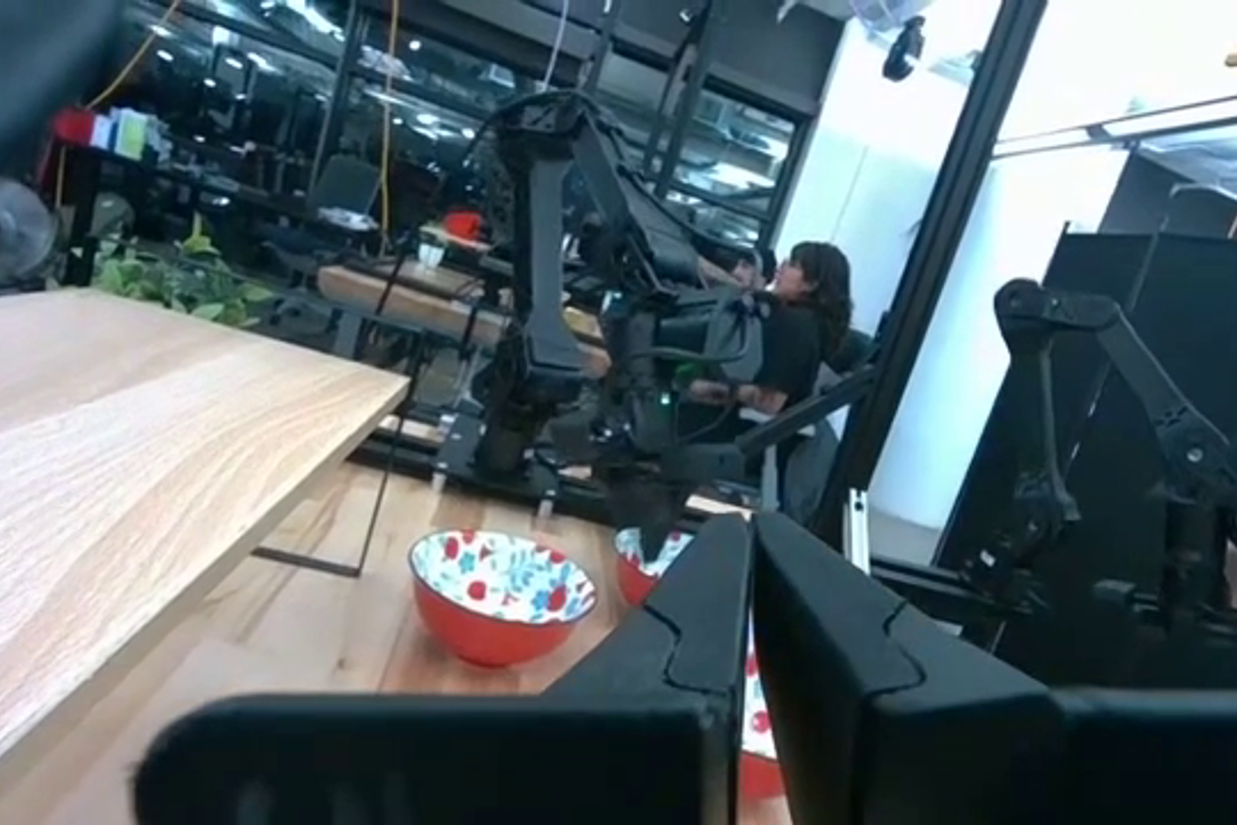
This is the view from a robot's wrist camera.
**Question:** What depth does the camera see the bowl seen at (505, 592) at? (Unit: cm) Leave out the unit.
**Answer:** 51.7

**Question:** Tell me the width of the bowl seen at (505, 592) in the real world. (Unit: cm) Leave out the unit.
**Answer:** 11.3

